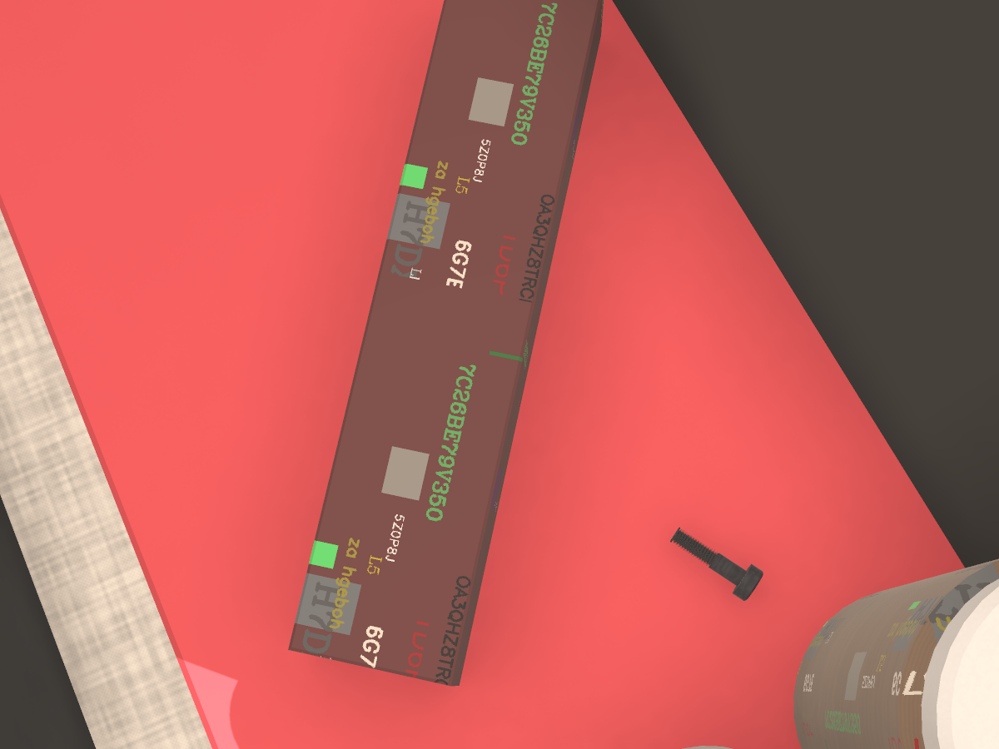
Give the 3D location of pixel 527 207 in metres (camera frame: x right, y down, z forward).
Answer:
(0.007, -0.044, 0.398)

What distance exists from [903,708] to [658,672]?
13.6 centimetres

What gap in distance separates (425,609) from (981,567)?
145mm

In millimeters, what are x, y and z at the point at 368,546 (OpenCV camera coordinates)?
(-33, 43, 382)

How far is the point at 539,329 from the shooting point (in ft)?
1.40

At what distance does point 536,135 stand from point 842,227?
0.09 m

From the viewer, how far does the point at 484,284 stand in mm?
394

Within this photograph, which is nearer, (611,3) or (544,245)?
(544,245)

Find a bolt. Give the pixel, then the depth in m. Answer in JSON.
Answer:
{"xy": [722, 565], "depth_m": 0.406}

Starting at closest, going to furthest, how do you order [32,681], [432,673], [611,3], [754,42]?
[754,42], [432,673], [611,3], [32,681]

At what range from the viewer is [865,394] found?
41.4 centimetres

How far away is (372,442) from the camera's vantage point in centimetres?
38.7

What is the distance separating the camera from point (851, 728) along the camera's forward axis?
32.2cm

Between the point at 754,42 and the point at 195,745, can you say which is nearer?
the point at 754,42

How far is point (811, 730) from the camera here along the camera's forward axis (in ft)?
1.23

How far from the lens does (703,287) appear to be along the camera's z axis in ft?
1.41

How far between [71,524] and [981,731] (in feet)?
2.81

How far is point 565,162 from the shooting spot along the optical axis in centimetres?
40.1
